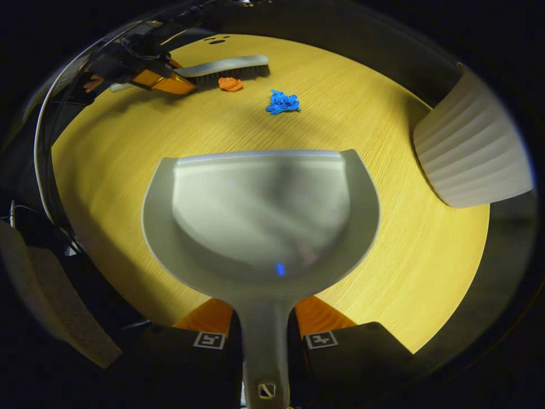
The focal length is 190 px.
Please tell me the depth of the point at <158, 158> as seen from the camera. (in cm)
21.4
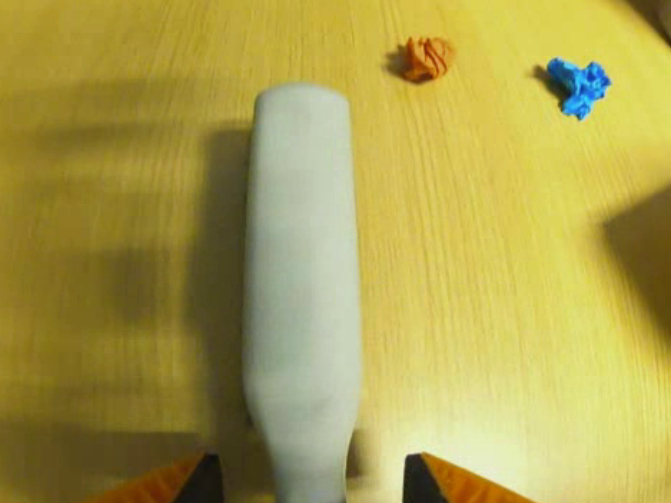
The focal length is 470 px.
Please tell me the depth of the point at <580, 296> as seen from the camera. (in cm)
21.0
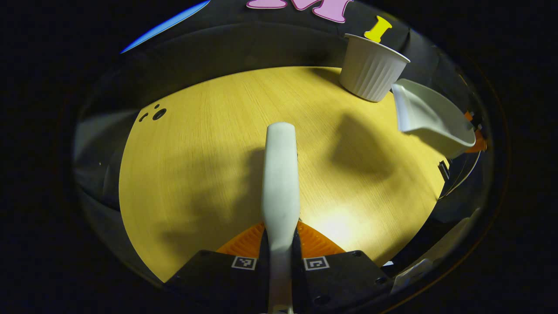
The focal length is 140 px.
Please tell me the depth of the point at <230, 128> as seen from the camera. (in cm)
25.4
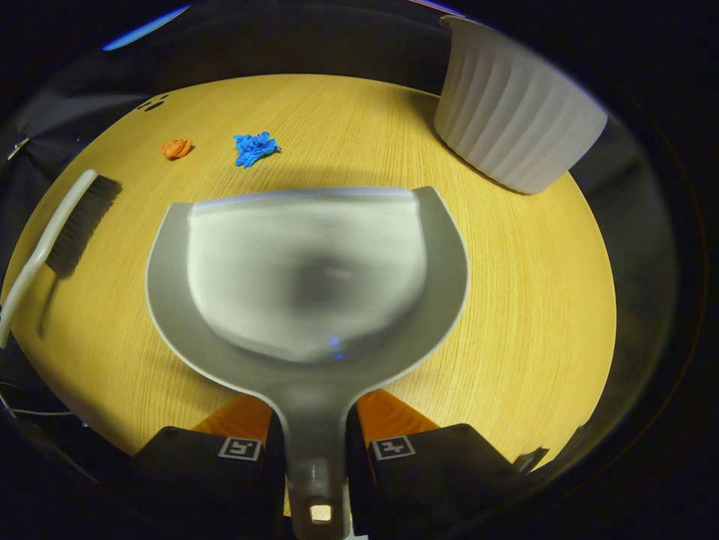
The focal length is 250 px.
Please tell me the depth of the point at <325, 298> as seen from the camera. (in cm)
15.9
